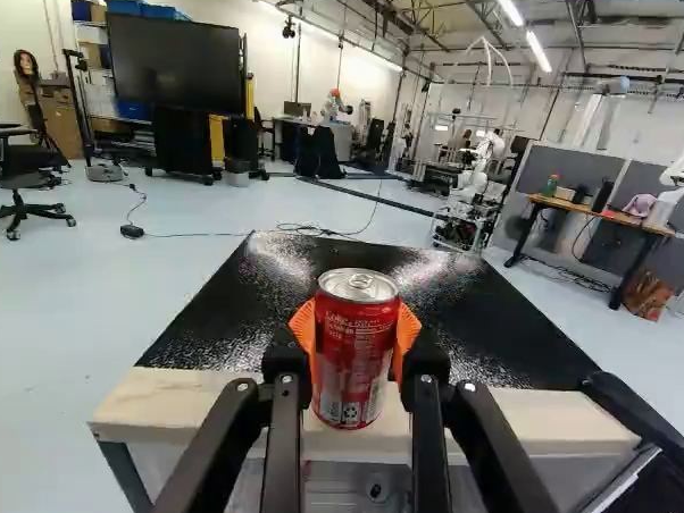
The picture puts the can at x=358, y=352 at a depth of 0.17 m.
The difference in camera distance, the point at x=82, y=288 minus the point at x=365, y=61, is -5.69 m.
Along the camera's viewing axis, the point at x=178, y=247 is 2.14 m out.
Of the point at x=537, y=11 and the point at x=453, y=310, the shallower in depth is the point at x=453, y=310.
